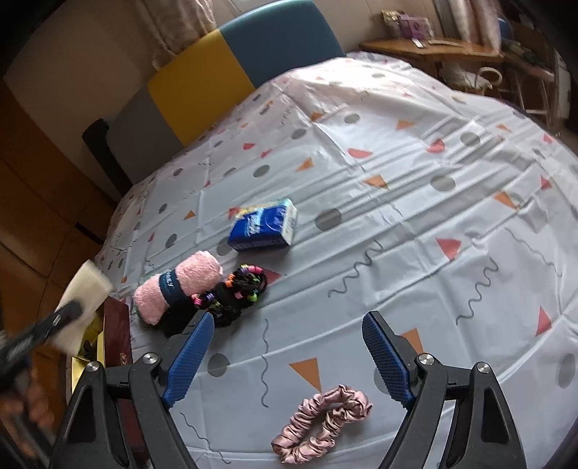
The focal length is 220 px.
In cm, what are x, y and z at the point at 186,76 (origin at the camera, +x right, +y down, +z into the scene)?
(-39.1, -68.3, 59.3)

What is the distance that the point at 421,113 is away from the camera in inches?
9.62

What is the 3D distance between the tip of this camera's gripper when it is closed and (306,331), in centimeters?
6.9

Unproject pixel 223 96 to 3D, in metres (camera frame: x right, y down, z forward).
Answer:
(-0.244, -0.595, 0.670)

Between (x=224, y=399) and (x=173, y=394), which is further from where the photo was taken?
(x=224, y=399)

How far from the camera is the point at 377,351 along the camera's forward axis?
3.50 inches

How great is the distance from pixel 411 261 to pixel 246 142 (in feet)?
1.372

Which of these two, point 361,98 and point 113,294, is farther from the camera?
point 113,294

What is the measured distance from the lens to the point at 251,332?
209 millimetres

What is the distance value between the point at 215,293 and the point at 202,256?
5.7 centimetres

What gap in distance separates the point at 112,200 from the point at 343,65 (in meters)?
1.631

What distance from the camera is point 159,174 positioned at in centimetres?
57.4

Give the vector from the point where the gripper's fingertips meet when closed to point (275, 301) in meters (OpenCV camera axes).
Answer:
(-0.013, 0.012, 0.088)

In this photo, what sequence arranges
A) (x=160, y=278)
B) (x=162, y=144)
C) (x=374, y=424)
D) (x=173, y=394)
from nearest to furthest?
1. (x=173, y=394)
2. (x=374, y=424)
3. (x=160, y=278)
4. (x=162, y=144)

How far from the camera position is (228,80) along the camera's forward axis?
2.061 ft

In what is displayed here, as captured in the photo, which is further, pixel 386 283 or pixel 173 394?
pixel 386 283

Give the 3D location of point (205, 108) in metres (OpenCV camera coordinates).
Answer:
(-0.322, -0.563, 0.697)

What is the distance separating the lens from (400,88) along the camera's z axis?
286mm

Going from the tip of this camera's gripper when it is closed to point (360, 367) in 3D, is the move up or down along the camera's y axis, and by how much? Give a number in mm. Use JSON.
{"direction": "down", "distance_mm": 55}

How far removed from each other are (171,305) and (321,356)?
0.581 feet

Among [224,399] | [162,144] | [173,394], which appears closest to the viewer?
[173,394]

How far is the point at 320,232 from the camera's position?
237 mm

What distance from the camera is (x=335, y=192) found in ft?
0.837

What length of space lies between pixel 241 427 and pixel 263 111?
588 millimetres

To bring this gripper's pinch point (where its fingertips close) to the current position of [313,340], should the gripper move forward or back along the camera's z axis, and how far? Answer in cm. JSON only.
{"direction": "forward", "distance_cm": 5.2}

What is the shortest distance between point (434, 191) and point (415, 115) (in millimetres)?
157

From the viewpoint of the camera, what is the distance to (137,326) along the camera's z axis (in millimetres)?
286
